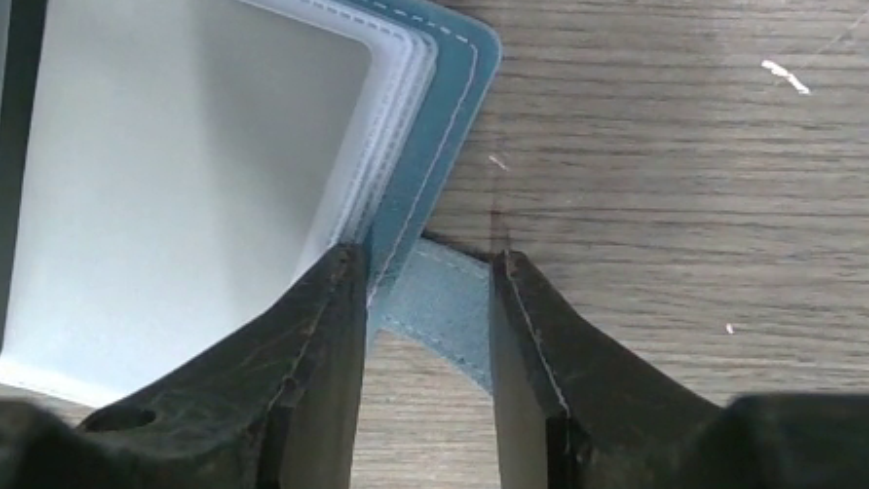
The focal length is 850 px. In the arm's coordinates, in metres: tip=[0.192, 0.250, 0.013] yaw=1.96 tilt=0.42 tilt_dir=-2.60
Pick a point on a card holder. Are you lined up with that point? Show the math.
Card holder: at (141, 108)
Going straight down, the gripper lands at: (426, 256)
Error right in the picture: about -0.047 m
Error up in the picture: about 0.029 m
Picture right, in the arm's axes = (cos(yaw), sin(yaw)) = (cos(1.96), sin(1.96)) = (-0.379, 0.925)
Picture up, in the arm's axes = (-sin(yaw), cos(yaw)) = (-0.925, -0.379)
Move = error right * picture right + error up * picture up = -0.047 * (-0.379, 0.925) + 0.029 * (-0.925, -0.379) = (-0.009, -0.054) m
New position = tip + move = (0.192, 0.250) + (-0.009, -0.054) = (0.183, 0.196) m
Distance to move = sqrt((-0.009)^2 + (-0.054)^2) = 0.055 m
Lined up (within 0.02 m)? 0.055 >= 0.02, so no
